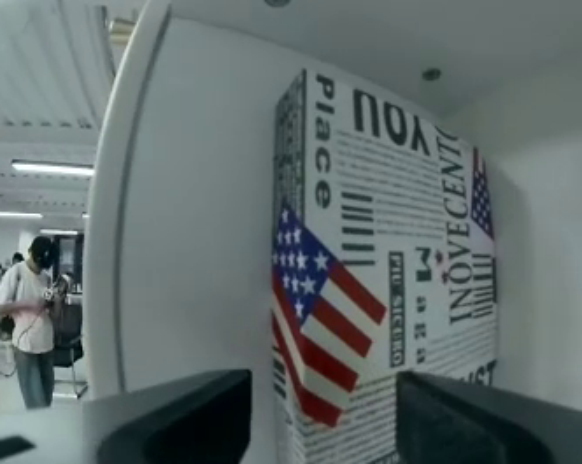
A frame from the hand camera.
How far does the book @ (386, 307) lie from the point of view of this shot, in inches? About 4.7 in.
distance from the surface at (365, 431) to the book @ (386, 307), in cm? About 6.3 cm, straight-line.
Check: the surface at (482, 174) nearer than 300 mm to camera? yes
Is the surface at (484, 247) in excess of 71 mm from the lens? yes
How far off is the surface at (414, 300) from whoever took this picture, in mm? 120 mm, roughly.
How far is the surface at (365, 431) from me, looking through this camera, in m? The depth is 0.106 m.
